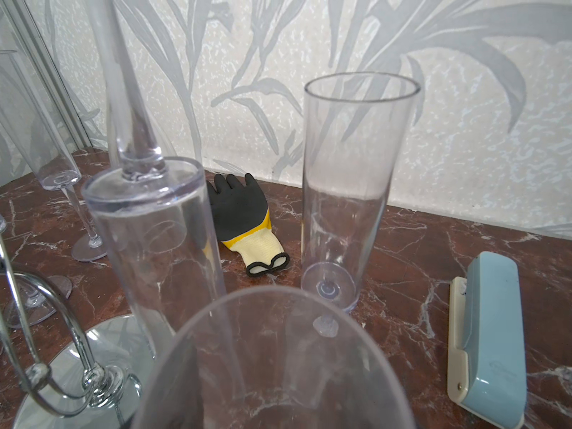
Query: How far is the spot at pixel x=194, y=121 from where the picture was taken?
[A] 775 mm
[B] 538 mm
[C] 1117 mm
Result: B
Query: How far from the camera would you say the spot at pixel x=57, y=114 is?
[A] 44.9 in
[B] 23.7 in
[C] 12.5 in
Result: B
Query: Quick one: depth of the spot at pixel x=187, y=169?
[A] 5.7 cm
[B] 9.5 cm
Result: B
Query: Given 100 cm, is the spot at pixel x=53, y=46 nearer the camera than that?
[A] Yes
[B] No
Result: A
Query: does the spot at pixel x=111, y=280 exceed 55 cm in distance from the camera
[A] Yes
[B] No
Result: B
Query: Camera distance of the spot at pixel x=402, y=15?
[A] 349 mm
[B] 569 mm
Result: A
